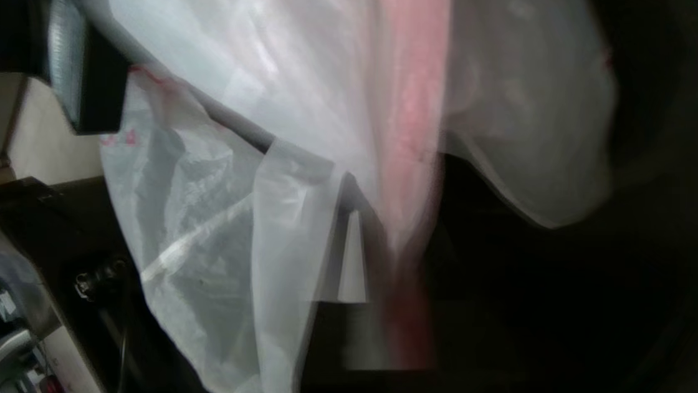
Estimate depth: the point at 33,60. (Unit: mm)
157
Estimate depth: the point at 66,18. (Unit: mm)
140
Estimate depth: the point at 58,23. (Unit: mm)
143
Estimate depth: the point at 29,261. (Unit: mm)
355
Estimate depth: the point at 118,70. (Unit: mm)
149
